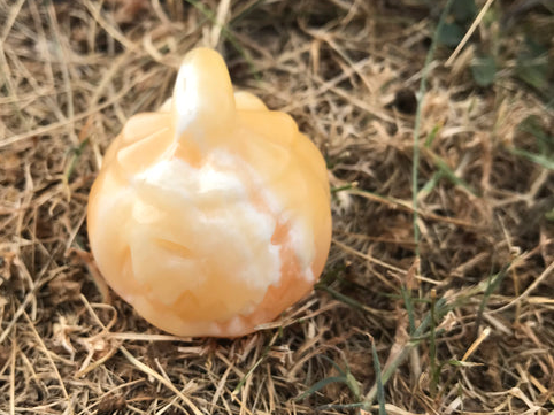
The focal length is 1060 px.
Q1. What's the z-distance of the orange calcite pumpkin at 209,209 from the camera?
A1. Roughly 21.5 cm.

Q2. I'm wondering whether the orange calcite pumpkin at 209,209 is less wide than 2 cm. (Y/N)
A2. N

